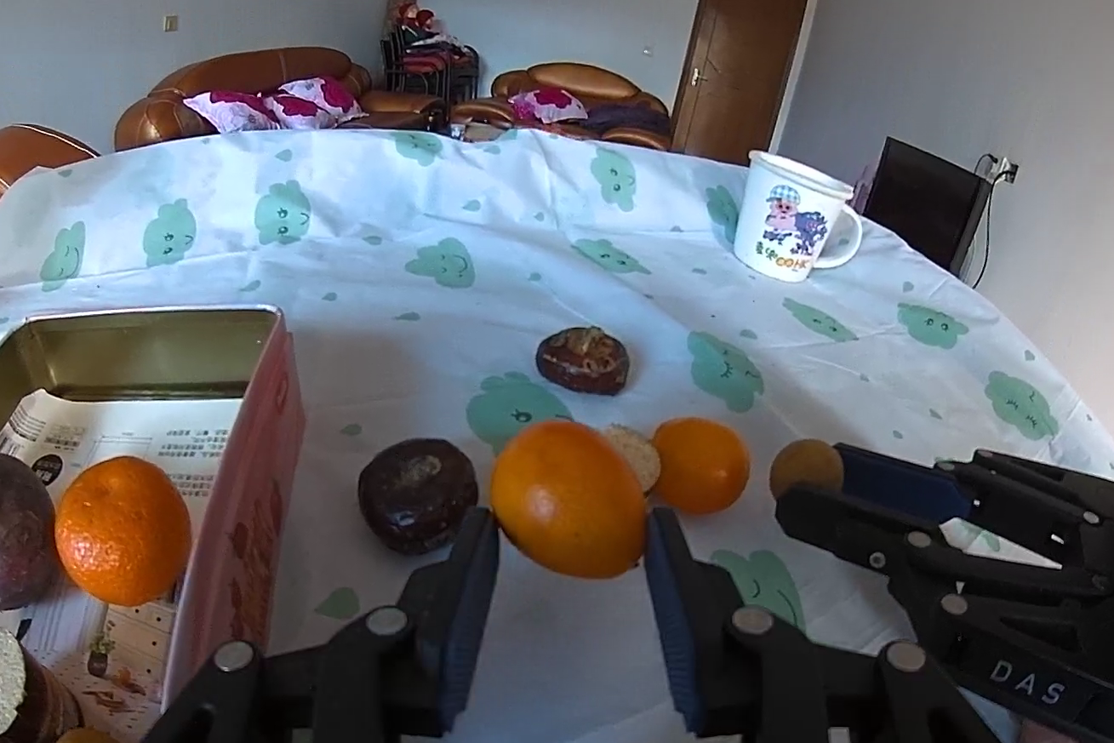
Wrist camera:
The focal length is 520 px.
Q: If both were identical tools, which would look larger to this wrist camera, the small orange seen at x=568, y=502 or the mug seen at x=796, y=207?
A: The small orange.
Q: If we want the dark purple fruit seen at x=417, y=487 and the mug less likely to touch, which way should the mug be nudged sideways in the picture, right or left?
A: Right.
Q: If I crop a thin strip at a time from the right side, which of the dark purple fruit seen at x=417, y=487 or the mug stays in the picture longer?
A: The dark purple fruit.
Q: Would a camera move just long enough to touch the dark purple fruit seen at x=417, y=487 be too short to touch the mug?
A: Yes.
